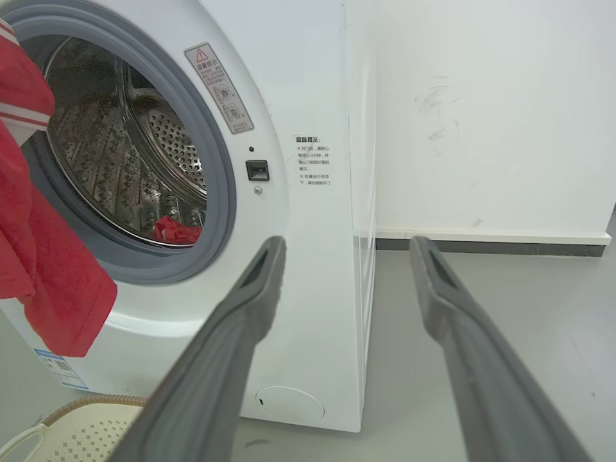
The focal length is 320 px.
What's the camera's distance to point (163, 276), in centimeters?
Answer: I'd estimate 45.3 cm.
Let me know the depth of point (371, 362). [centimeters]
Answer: About 67.3 cm.
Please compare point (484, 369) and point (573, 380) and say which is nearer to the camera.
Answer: I'd say point (484, 369).
